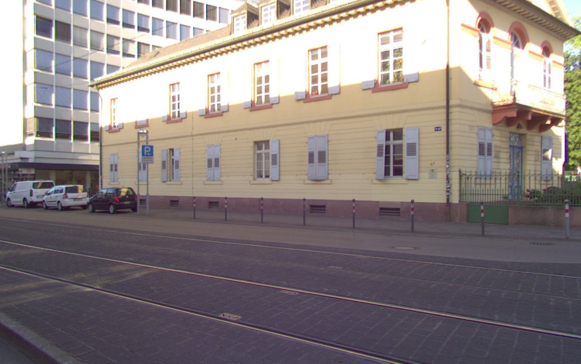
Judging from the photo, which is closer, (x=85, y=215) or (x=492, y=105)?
(x=492, y=105)

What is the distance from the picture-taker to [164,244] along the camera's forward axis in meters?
9.67

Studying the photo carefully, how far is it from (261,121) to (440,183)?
9.42 m

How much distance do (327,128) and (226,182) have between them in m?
6.92

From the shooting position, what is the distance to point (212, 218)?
60.4 feet

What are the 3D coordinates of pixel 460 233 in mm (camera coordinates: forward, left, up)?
(12576, -5117, -1511)

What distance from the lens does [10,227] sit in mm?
13856

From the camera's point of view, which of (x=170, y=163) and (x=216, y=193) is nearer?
(x=216, y=193)

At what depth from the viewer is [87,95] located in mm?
42126

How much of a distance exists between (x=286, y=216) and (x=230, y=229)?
515 centimetres

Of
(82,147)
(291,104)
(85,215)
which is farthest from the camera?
(82,147)

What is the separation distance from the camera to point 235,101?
72.6 feet

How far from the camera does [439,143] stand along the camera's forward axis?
1589cm

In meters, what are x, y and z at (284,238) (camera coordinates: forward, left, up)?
(11.47, 0.18, -1.55)

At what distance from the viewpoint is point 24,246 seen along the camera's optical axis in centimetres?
930

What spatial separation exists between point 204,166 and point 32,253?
15485 millimetres

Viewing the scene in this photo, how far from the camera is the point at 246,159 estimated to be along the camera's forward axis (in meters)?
21.6

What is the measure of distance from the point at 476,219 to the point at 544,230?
2.47 metres

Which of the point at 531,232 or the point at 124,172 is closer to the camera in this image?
the point at 531,232

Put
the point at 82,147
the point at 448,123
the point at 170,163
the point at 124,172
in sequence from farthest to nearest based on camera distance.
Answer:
the point at 82,147
the point at 124,172
the point at 170,163
the point at 448,123

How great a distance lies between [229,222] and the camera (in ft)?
54.7

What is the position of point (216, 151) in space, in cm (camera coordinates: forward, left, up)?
(2297, 423, 168)

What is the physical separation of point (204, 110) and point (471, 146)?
47.4 feet
